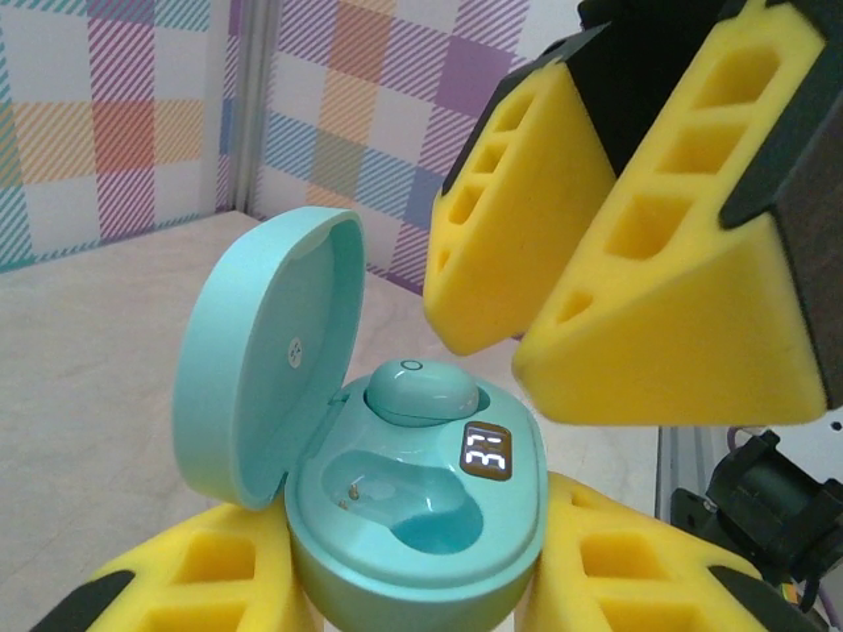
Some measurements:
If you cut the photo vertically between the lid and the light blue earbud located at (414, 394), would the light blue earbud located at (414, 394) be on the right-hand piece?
yes
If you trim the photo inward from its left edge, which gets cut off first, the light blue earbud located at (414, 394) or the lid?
the lid
